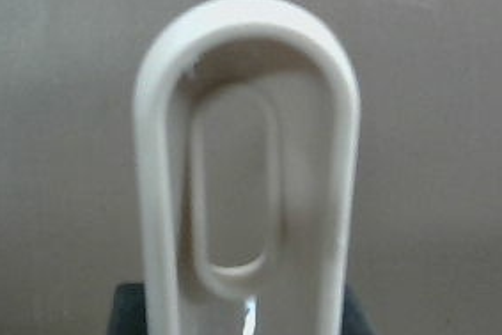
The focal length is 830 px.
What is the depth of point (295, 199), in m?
0.151
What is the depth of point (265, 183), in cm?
21.9
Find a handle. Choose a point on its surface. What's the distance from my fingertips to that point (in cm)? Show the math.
Where the fingertips would meet: pixel (237, 323), depth: about 15.9 cm
Handle: pixel (247, 213), depth: about 21.9 cm
Ahead = object depth - fingertip depth = 21.9 - 15.9 = 6.0 cm
Right of the fingertips: about 0.7 cm
Down from the fingertips: about -1.4 cm
Total distance = sqrt(ahead^2 + right^2 + down^2) = sqrt(6.0^2 + 0.7^2 + (-1.4)^2) = 6.2 cm
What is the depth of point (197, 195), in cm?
19.5
